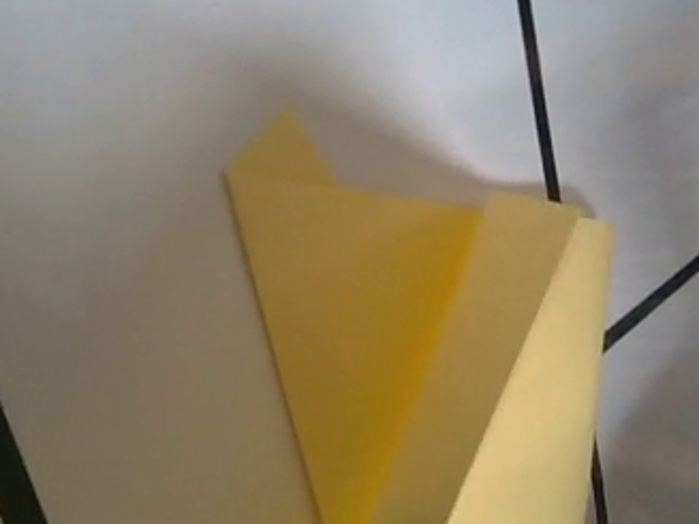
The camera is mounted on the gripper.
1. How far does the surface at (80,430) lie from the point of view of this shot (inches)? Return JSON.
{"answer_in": 3.4}
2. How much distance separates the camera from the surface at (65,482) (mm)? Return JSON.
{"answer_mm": 86}
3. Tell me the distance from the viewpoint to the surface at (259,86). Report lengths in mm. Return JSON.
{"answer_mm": 101}
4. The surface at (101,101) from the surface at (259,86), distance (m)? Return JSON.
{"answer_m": 0.021}
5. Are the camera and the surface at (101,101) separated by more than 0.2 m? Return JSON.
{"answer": false}
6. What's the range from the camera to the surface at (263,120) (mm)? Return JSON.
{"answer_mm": 102}
